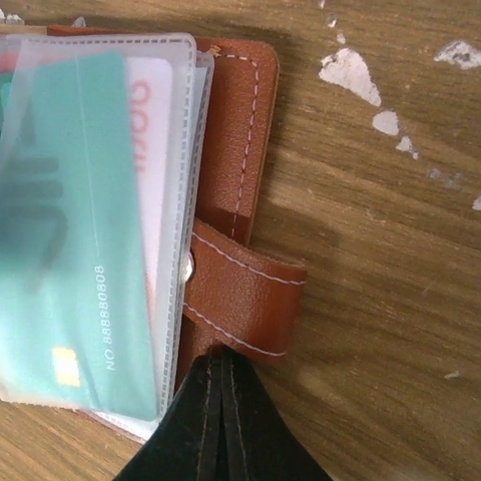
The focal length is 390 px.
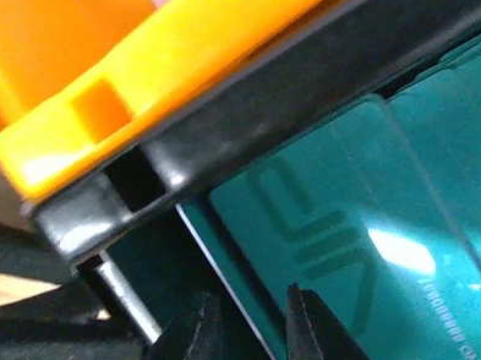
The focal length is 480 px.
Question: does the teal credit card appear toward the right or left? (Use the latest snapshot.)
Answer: Right

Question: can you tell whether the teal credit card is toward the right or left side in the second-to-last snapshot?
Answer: Left

